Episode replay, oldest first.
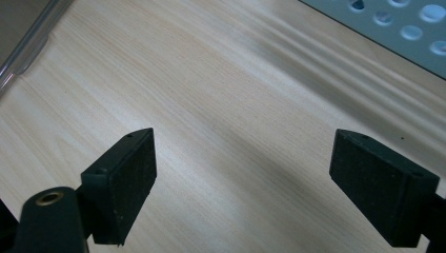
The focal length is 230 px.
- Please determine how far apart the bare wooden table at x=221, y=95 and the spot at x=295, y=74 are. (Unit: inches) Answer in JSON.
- {"answer_in": 1.9}
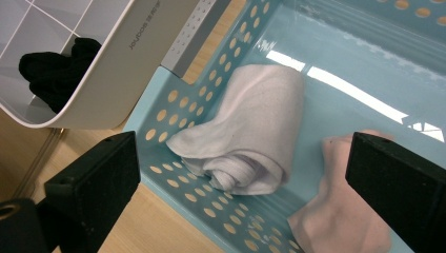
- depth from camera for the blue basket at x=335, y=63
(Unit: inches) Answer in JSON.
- {"answer_in": 7.7}
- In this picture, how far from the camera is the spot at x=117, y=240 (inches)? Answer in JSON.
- {"answer_in": 9.0}
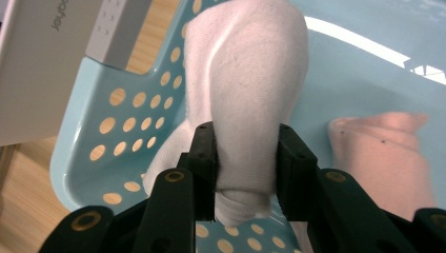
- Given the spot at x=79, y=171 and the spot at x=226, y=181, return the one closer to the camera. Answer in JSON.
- {"answer": "spot at x=226, y=181"}
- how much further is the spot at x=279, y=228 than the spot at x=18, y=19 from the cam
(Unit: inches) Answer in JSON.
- {"answer_in": 1.8}
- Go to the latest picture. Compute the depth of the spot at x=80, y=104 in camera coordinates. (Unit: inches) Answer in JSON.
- {"answer_in": 3.8}
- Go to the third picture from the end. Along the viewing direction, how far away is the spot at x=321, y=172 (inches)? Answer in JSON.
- {"answer_in": 5.2}
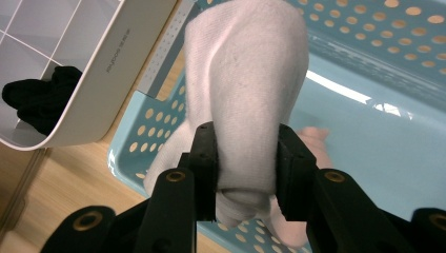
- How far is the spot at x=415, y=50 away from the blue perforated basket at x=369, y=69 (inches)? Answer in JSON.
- {"answer_in": 1.5}
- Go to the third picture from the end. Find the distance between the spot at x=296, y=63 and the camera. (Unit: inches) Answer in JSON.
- {"answer_in": 8.0}
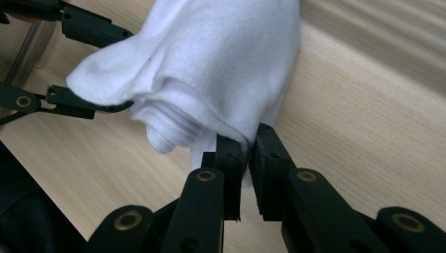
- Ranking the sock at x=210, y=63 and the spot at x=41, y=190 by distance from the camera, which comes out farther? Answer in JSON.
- {"answer": "spot at x=41, y=190"}
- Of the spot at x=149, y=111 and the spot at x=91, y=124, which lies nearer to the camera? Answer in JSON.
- {"answer": "spot at x=149, y=111"}
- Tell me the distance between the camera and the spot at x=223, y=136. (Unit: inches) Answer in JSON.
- {"answer_in": 3.4}
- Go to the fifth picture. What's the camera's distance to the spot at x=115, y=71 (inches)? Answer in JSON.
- {"answer_in": 3.6}
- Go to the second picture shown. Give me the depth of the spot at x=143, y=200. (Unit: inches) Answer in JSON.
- {"answer_in": 9.0}
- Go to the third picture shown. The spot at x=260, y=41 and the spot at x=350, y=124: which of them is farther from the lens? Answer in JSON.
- {"answer": "spot at x=350, y=124"}
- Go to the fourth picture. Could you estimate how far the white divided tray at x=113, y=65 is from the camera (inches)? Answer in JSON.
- {"answer_in": 8.3}
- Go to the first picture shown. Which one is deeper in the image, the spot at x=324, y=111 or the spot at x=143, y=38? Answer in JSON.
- {"answer": "spot at x=143, y=38"}
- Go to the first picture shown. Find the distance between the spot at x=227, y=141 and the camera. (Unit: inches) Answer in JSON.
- {"answer_in": 5.8}
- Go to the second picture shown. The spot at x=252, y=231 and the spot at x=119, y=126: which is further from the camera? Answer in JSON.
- {"answer": "spot at x=119, y=126"}
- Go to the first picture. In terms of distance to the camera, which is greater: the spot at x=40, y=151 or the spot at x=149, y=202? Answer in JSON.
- {"answer": "spot at x=40, y=151"}
